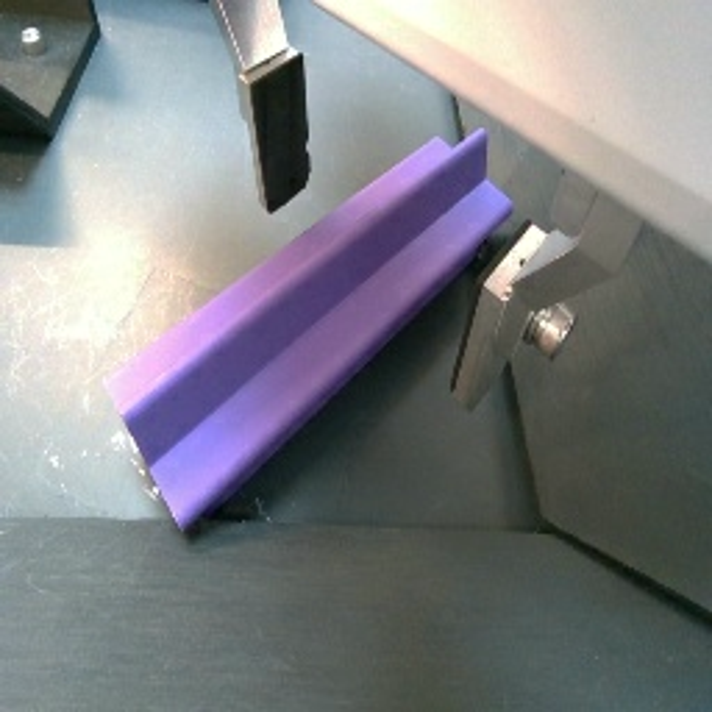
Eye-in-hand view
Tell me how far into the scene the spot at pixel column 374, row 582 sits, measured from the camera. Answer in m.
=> 0.107m
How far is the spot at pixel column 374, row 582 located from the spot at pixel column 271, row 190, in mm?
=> 109mm
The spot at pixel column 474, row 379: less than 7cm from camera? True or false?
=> False
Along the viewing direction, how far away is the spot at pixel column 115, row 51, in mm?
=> 246mm
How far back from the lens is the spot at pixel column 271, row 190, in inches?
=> 6.3in
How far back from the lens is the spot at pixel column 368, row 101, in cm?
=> 24.4cm
